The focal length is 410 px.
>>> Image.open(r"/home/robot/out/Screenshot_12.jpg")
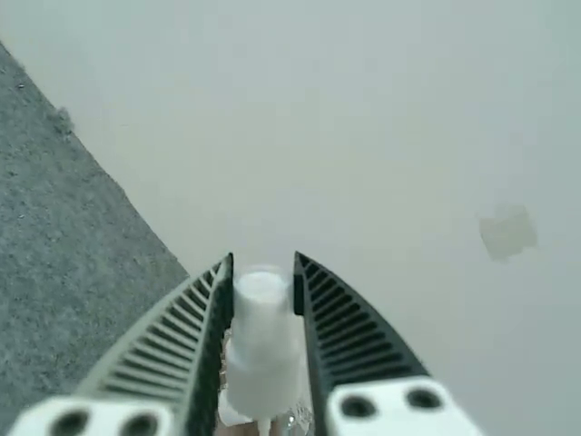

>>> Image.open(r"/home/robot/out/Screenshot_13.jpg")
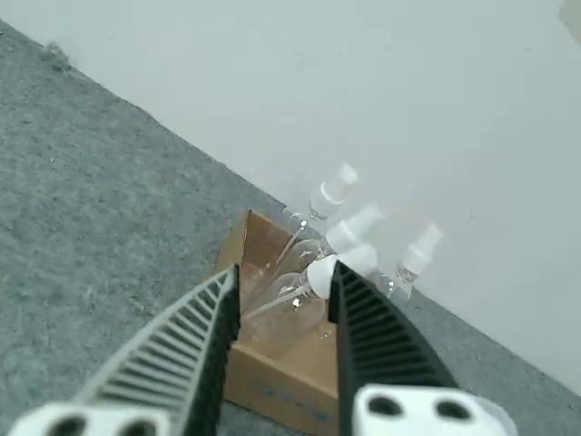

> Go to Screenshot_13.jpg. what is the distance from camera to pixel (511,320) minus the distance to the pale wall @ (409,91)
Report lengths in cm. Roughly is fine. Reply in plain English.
About 15 cm.
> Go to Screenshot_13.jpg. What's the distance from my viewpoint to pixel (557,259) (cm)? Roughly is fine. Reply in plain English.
Around 54 cm.
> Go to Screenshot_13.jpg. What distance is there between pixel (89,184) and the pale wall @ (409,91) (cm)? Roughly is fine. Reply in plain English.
I'd say 35 cm.
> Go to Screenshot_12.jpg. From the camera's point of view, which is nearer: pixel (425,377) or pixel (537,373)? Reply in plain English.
Pixel (425,377) is nearer.
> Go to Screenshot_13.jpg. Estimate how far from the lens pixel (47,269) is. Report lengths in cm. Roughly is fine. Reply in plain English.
I'd say 29 cm.
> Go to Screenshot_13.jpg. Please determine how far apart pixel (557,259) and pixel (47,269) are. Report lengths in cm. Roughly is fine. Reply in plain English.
About 58 cm apart.
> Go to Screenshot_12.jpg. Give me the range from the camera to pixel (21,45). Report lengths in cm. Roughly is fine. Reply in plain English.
Maybe 48 cm.
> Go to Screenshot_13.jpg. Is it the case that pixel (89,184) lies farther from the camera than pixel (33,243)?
yes
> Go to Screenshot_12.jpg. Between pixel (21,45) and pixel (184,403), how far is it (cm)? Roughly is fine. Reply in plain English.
Somewhere around 55 cm.
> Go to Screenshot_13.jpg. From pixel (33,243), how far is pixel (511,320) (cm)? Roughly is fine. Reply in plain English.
Around 62 cm, point to point.
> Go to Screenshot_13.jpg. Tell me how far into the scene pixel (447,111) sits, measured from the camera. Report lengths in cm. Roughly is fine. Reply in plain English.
Its depth is about 46 cm.
